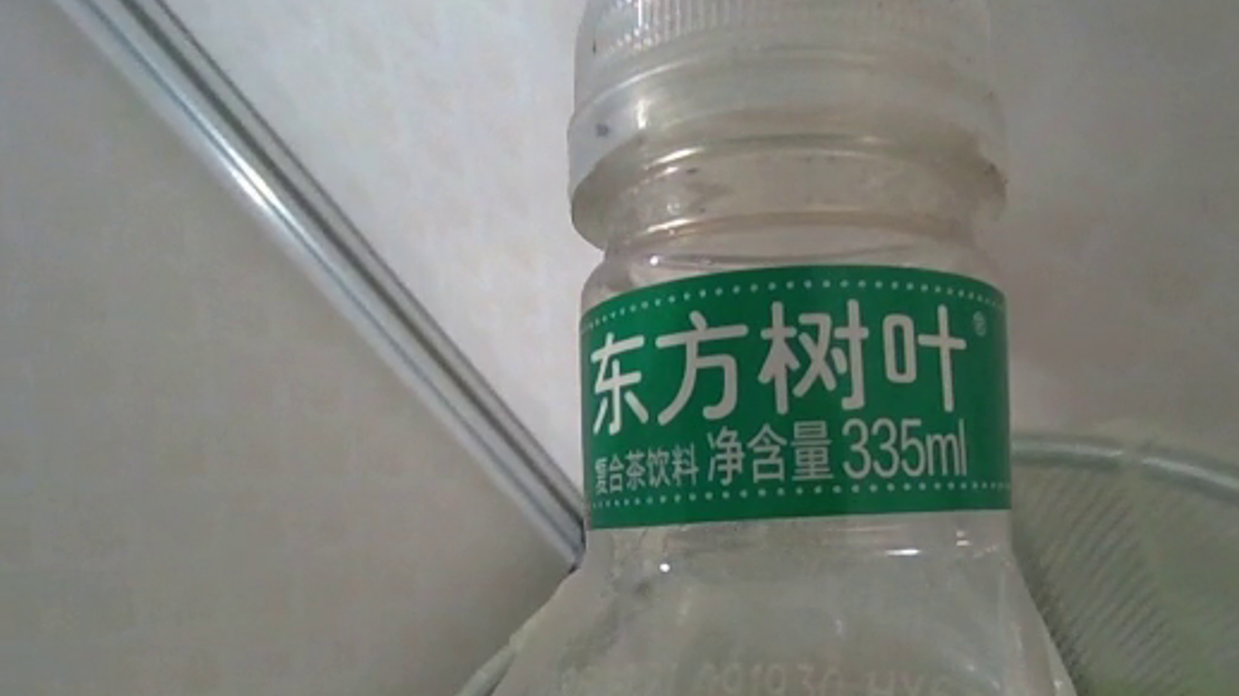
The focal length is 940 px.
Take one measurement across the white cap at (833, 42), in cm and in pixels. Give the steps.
Real size ≈ 4.0 cm
Opposite edges: (576, 55), (989, 35)
Size in pixels = √((989 - 576)² + (55 - 35)²) = 413 px
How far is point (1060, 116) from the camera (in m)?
0.345
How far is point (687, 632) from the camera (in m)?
0.073
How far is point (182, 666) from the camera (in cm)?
63.9
